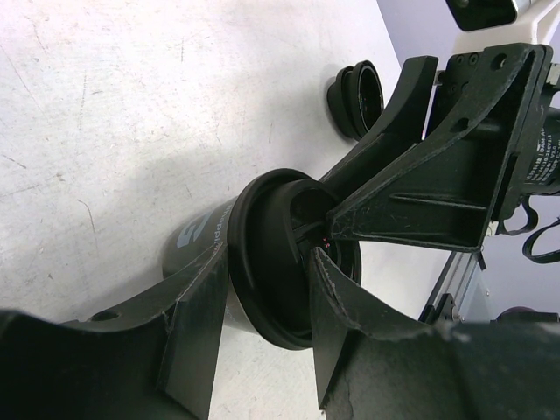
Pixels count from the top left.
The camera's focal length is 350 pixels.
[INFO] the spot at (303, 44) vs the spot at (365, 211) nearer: the spot at (365, 211)
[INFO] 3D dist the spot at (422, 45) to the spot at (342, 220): 57.1 cm
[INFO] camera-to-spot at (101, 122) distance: 20.8 cm
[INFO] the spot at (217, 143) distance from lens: 26.9 cm
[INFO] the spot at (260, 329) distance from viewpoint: 14.2 cm
